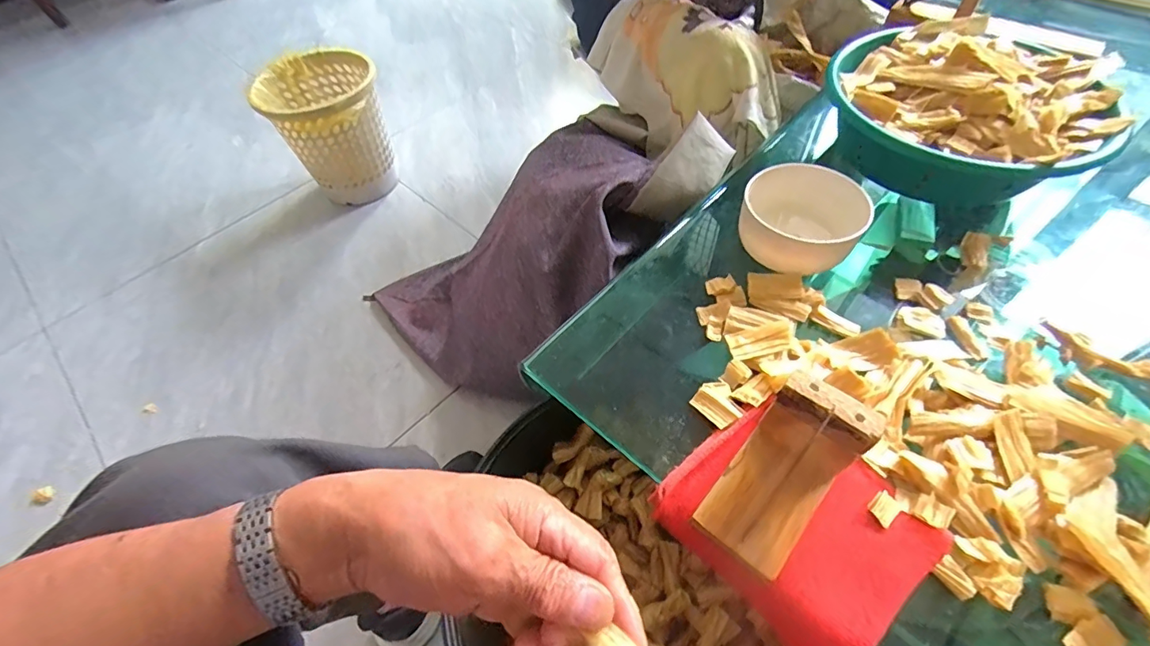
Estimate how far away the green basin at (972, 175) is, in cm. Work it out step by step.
Endpoints: (838, 50), (1097, 167)
Actual size ≈ 30.5 cm
Apparent size = √((1097 − 838)² + (167 − 50)²) = 284 px
Focal length ≈ 480 px
Depth = focal length × actual size / apparent size = 480 × 30.5 / 284 = 51.5 cm
